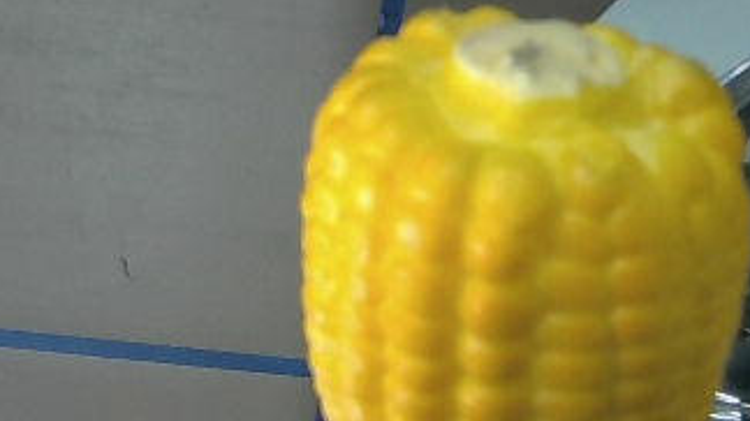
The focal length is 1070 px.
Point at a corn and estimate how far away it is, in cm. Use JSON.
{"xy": [528, 213], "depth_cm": 10.1}
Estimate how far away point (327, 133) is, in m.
0.115
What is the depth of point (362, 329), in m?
0.112
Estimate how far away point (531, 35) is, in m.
0.113
